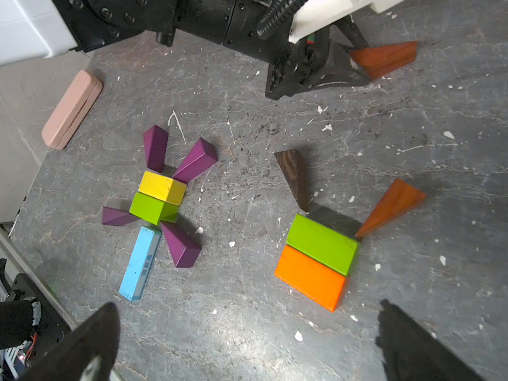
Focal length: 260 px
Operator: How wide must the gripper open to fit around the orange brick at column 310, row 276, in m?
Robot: 0.030 m
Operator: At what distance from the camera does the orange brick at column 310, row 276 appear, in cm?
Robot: 23.4 cm
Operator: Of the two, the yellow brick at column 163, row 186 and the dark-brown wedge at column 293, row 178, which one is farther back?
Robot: the yellow brick
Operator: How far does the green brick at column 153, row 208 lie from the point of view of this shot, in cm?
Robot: 34.4 cm
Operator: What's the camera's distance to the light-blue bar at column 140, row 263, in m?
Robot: 0.348 m
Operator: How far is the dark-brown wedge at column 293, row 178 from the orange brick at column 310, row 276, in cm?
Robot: 8.7 cm
